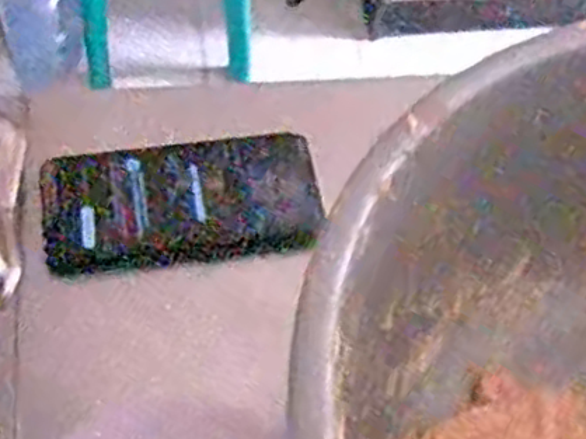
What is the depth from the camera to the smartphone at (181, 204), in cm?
52.1
